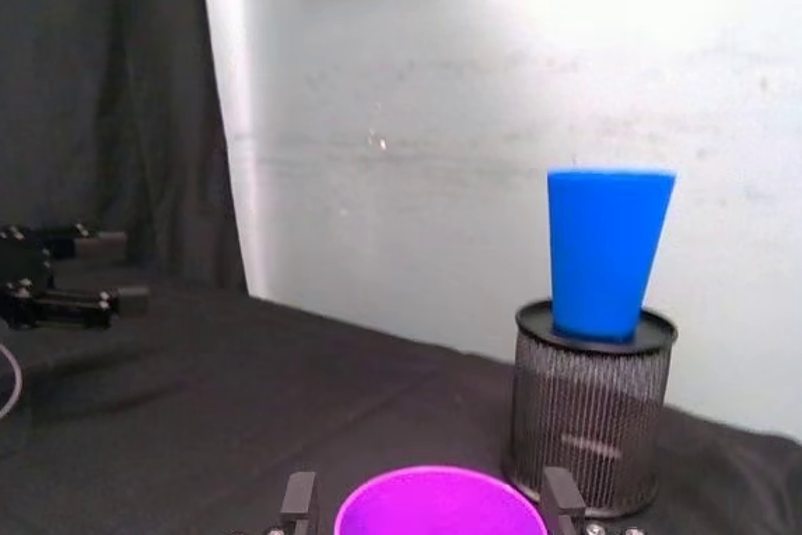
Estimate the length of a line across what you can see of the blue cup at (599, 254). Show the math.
Actual size ≈ 4.9 cm
Edges: (551, 254), (653, 256)
Size in the image = √((653 - 551)² + (256 - 254)²) = 102 px
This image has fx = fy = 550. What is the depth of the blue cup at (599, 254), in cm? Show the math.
Depth = focal length × actual size / size in the image = 550 × 4.9 / 102 = 26.4 cm
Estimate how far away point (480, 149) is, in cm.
77.1
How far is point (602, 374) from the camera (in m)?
0.265
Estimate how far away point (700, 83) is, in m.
0.597
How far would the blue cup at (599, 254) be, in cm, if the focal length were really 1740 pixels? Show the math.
Depth = focal length × actual size / size in the image = 1740 × 4.9 / 102 = 83.6 cm
